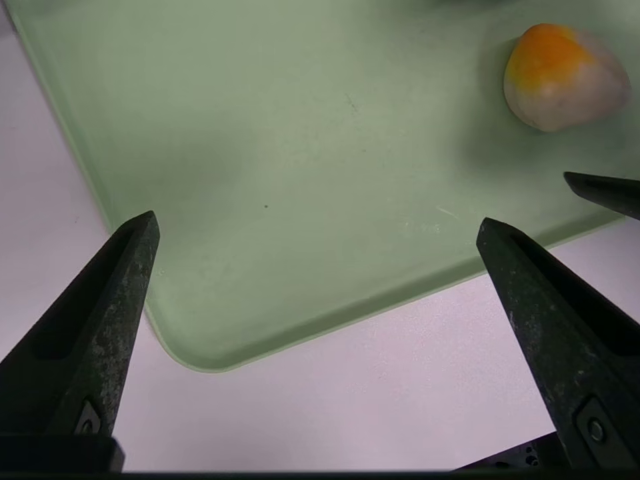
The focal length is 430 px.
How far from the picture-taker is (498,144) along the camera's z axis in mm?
276

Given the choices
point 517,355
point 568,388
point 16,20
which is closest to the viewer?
point 568,388

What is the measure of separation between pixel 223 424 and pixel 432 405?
144mm

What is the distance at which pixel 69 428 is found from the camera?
0.066 m

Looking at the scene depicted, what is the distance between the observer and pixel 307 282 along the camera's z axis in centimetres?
27.3

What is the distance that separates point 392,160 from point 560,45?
102 mm

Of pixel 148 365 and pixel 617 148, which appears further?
pixel 617 148

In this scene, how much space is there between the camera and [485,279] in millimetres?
292

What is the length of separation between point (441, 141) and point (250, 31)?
13.1cm

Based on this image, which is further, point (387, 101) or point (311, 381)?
point (311, 381)

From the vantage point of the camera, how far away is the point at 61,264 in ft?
0.815

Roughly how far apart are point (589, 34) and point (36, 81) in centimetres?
32.6

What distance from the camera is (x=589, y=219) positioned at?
294 mm

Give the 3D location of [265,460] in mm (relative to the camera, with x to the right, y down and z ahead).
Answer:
(-38, 152, 291)

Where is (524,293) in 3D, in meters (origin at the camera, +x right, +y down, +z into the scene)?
(0.047, 0.012, 0.103)

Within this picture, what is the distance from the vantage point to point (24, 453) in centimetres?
5.5

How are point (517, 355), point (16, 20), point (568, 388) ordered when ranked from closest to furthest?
1. point (568, 388)
2. point (16, 20)
3. point (517, 355)

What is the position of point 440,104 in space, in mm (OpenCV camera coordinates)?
(72, -82, 266)

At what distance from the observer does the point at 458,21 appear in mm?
259

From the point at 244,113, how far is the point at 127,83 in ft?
0.224

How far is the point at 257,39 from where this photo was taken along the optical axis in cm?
24.3

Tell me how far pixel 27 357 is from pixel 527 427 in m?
0.337

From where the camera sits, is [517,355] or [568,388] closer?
[568,388]
